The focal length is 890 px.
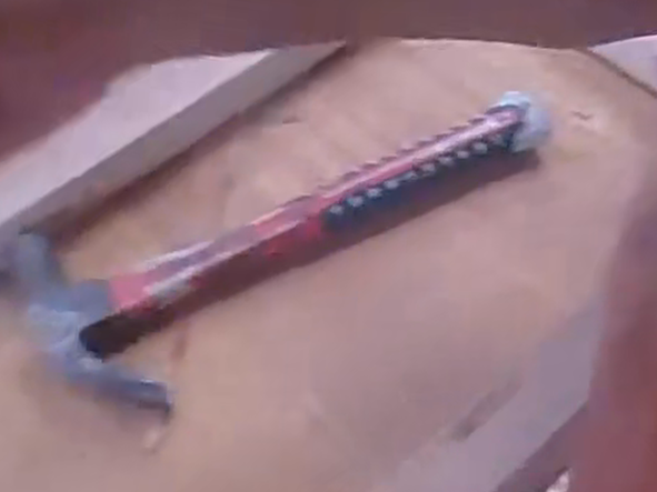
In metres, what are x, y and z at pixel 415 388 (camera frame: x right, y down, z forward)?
(0.046, 0.076, 0.469)

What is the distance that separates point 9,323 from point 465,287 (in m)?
0.26

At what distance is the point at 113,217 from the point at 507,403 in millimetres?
273

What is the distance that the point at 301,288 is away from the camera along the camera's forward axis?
1.693 ft

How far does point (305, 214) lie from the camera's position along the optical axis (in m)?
0.51

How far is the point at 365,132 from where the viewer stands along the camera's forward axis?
593 mm

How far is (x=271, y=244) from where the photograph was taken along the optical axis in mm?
511

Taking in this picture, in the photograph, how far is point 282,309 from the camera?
1.659 feet

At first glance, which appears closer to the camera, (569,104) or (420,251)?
(420,251)

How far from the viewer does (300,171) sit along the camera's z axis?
591 mm

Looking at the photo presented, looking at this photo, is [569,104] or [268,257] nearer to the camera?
[268,257]

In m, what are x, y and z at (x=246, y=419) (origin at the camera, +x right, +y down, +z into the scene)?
(-0.044, 0.093, 0.472)

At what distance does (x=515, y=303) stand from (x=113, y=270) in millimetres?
245

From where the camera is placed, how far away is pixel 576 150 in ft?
1.87

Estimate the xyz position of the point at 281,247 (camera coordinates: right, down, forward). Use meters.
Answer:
(-0.027, 0.001, 0.515)

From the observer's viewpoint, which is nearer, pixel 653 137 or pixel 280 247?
pixel 280 247

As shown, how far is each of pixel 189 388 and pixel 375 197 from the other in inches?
6.03

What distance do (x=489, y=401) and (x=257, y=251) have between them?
15.9 cm

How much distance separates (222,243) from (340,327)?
0.273 ft

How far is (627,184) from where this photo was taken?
556mm

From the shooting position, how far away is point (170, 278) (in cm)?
50.2
